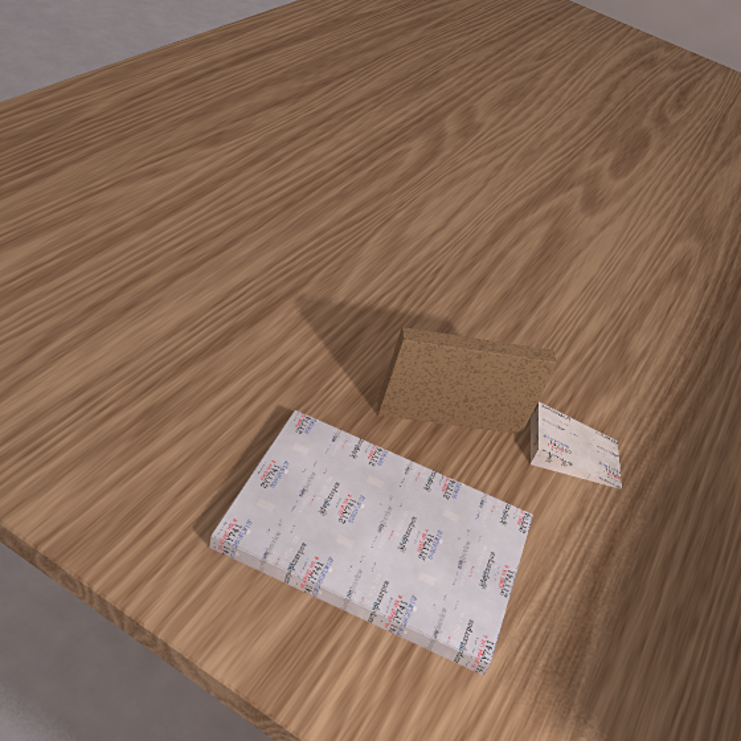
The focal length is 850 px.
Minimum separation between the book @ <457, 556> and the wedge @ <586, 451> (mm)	78 millimetres
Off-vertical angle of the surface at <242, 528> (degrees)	90°
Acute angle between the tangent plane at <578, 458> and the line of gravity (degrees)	76°
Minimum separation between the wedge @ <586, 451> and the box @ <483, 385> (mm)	10 millimetres
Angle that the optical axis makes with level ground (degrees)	41°
